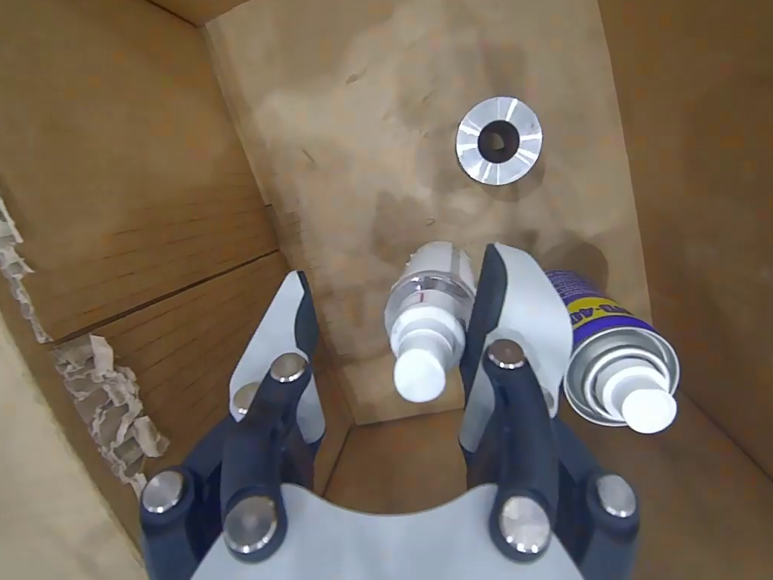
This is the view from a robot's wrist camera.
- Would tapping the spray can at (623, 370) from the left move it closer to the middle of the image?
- No
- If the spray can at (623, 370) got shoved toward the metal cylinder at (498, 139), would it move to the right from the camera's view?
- No
